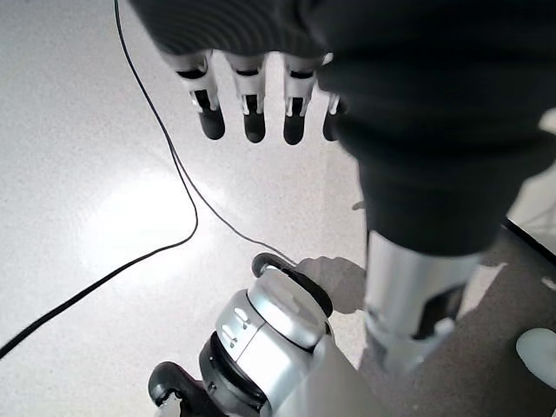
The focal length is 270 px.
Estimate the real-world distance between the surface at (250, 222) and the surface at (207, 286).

16.9cm

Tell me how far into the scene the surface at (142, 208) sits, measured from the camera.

60.3cm

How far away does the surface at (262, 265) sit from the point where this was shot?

57.6cm

